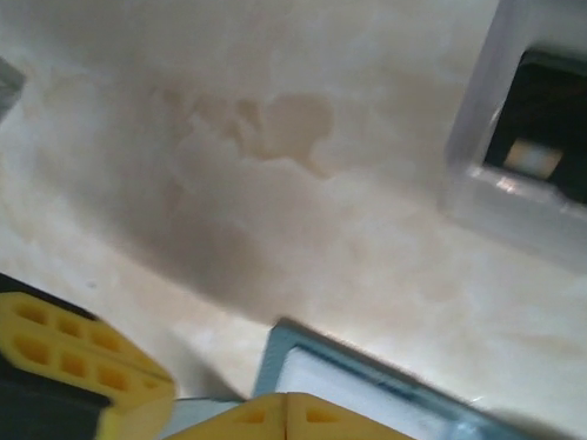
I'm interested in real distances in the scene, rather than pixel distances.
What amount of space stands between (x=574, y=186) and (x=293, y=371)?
0.368ft

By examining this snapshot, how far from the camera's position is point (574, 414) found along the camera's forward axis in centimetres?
14.1

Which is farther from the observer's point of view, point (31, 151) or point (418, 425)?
point (31, 151)

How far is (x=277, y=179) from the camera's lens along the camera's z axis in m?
0.18

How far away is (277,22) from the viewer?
17.0 cm

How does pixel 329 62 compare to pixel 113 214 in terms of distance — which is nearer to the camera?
pixel 329 62

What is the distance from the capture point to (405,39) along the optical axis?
0.497 feet

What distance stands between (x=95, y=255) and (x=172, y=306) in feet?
0.17

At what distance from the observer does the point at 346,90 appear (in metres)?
0.16

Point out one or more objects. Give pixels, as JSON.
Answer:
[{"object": "clear tray", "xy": [497, 178]}]

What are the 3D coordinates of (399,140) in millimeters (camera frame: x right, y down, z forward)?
(35, -26, 156)

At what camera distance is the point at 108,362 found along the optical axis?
0.439 ft

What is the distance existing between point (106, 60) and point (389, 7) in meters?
0.13

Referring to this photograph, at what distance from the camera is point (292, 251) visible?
0.18m

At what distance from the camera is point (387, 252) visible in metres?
0.16

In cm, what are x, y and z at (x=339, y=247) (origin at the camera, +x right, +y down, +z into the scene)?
(1.7, 1.0, 16.9)

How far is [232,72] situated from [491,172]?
0.330ft
